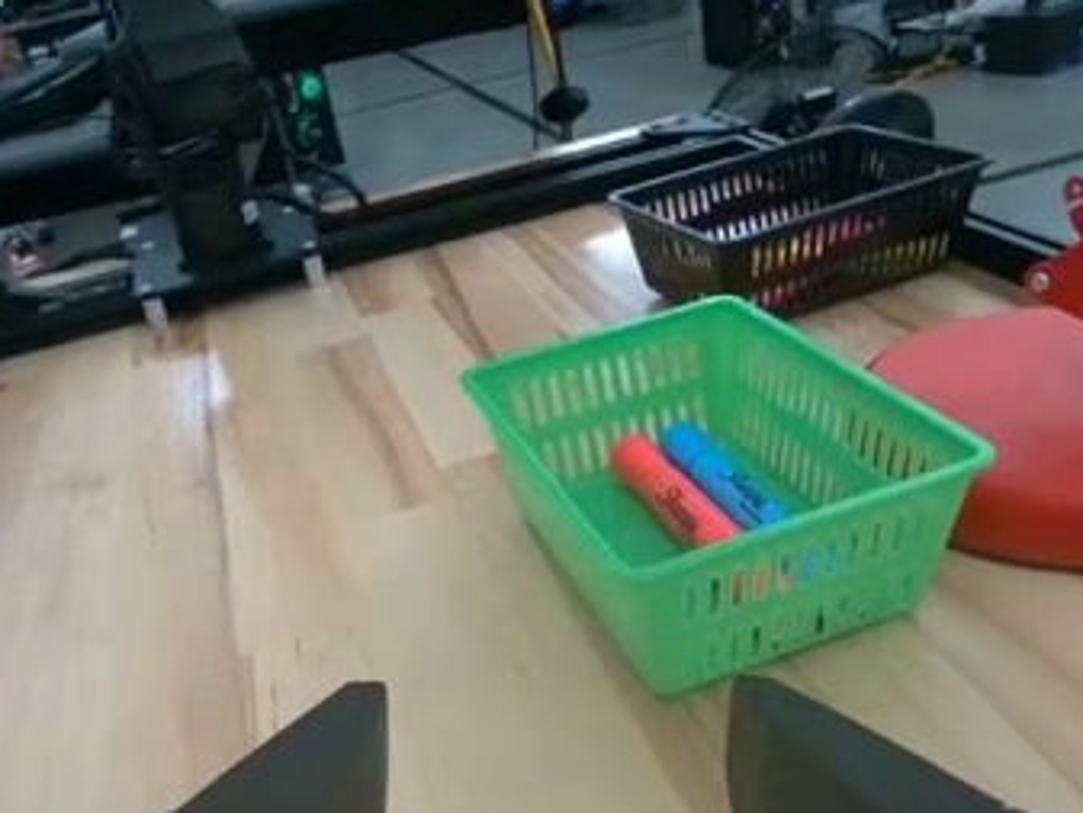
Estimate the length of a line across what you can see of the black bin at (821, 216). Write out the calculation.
Physical size ≈ 16.9 cm
Opposite edges: (643, 271), (982, 171)
Size in the image = √((982 − 643)² + (271 − 171)²) = 353 px
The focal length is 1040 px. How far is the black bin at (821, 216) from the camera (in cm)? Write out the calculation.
Depth = focal length × physical size ÷ size in the image = 1040 × 16.9 ÷ 353 = 49.8 cm
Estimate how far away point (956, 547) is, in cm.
33.9
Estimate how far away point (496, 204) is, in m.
0.72
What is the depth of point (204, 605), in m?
0.40
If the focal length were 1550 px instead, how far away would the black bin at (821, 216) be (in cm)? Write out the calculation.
Depth = focal length × physical size ÷ size in the image = 1550 × 16.9 ÷ 353 = 74.2 cm
